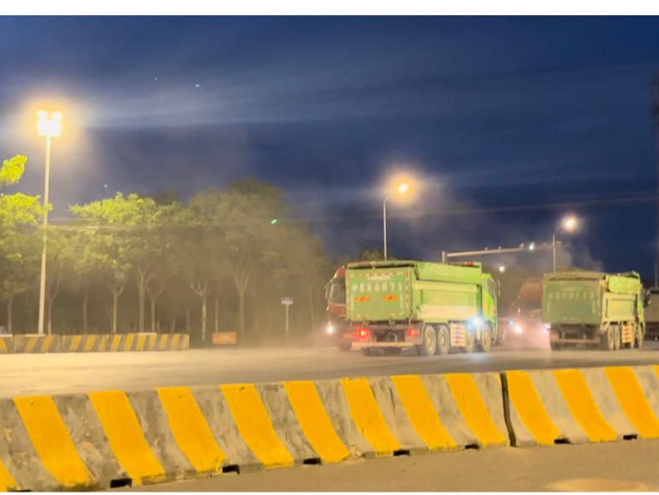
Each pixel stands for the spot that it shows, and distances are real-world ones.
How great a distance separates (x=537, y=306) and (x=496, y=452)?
131 feet

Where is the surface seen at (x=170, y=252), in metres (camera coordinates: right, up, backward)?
(-9.26, -0.30, -60.02)

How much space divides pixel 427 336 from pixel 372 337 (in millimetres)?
1786

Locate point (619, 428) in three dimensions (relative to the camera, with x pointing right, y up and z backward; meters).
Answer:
(3.40, -2.12, -12.02)

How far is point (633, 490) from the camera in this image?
8861mm

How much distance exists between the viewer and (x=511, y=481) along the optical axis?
30.6 feet

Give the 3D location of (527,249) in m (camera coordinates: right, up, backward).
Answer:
(12.61, -0.11, -65.19)

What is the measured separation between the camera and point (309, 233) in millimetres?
64666

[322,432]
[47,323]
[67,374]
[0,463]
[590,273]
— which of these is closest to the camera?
[0,463]

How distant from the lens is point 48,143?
4392cm

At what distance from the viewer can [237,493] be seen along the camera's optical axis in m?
8.87

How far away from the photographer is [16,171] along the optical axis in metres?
48.9

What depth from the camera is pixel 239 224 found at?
60280 mm

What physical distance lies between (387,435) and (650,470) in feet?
8.73

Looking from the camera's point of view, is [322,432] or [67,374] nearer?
[322,432]

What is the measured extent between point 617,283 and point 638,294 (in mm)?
3403

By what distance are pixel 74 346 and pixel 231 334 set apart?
1496cm

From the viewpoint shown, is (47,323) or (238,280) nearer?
(238,280)

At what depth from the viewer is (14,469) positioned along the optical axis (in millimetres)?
8840

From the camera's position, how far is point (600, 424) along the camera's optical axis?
12.0m

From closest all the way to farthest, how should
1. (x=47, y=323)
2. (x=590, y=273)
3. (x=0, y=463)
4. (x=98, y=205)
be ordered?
(x=0, y=463)
(x=590, y=273)
(x=98, y=205)
(x=47, y=323)

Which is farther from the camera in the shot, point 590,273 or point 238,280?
point 238,280

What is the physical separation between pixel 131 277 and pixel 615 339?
3537cm
